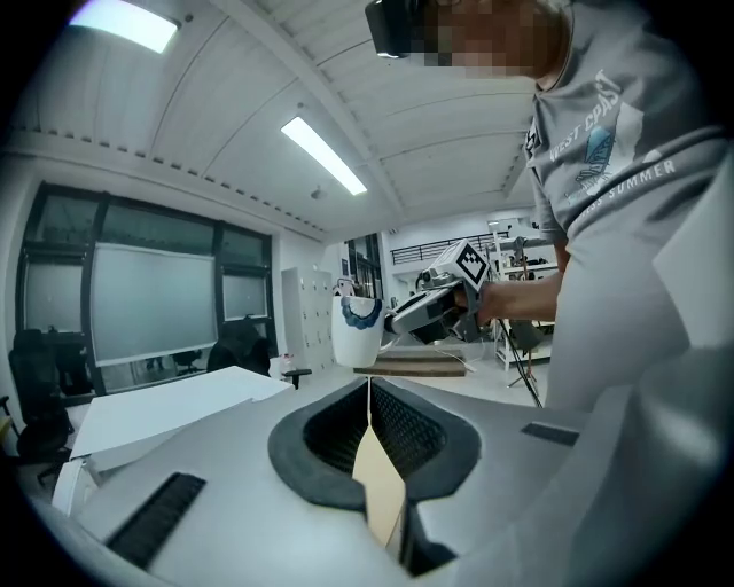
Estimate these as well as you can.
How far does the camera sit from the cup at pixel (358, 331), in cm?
21.3 cm
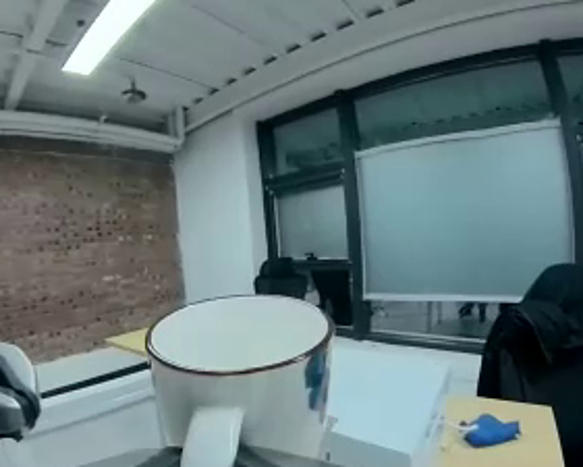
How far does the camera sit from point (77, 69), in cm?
167.6 cm
